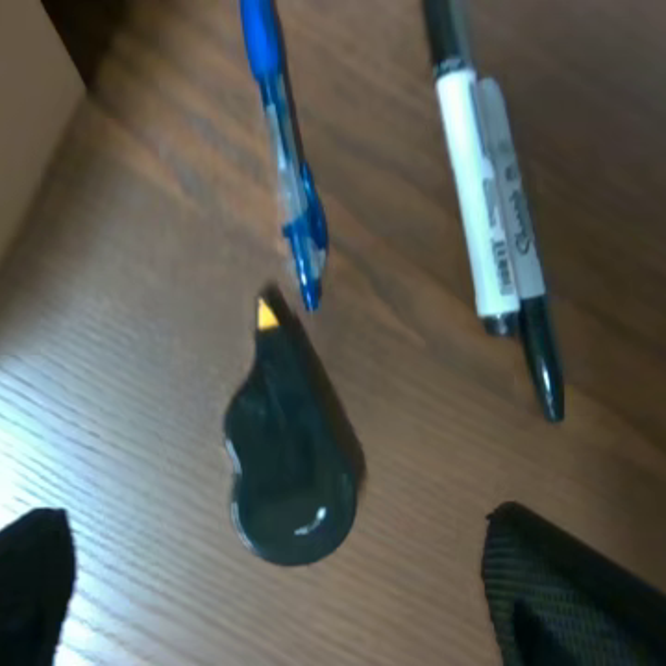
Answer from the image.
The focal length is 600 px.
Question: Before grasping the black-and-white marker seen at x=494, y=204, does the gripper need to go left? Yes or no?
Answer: No.

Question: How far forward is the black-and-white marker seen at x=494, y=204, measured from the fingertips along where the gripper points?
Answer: Approximately 15.2 centimeters.

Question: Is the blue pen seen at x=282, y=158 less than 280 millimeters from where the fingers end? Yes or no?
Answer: Yes.

